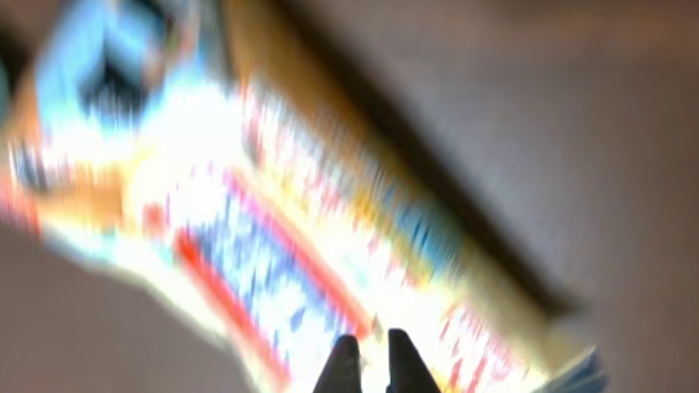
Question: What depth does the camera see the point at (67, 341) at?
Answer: 10.5 inches

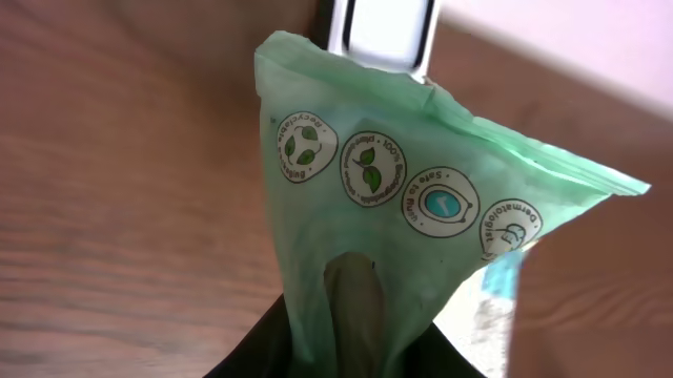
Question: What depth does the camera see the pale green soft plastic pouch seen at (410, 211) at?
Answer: 3.2 inches

